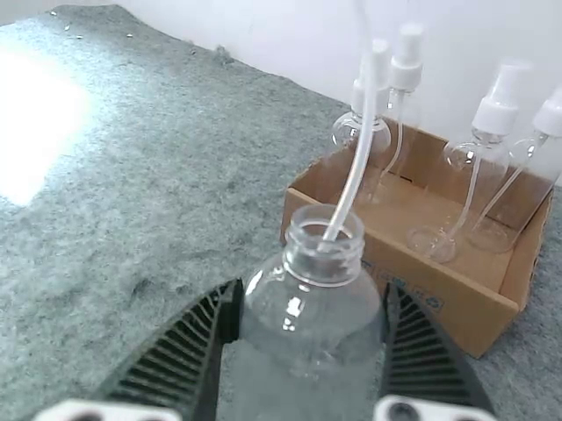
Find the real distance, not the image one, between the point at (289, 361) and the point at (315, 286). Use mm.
Roughly 23 millimetres.

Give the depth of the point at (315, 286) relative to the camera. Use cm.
11.4 centimetres.

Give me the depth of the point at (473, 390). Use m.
It's roughly 0.080 metres from the lens.

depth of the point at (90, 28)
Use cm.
Roughly 59.7 centimetres.

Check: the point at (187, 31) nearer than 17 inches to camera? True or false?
false

